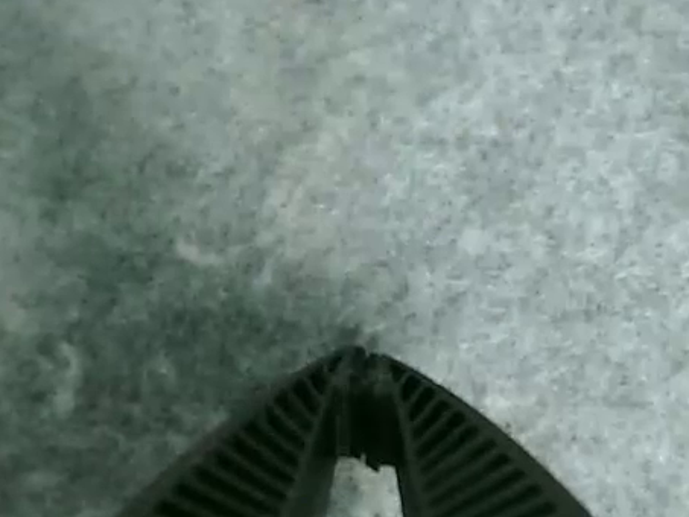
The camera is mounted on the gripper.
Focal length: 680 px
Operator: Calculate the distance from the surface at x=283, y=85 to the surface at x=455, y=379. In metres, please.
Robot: 0.070 metres
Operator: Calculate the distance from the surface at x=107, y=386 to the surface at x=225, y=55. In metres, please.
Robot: 0.071 metres
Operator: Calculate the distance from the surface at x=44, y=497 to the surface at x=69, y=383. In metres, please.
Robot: 0.021 metres
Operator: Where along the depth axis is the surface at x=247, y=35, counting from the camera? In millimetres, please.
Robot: 147 millimetres
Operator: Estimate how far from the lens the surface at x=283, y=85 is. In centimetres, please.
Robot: 14.5 centimetres
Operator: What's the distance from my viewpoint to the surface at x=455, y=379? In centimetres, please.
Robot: 13.2 centimetres
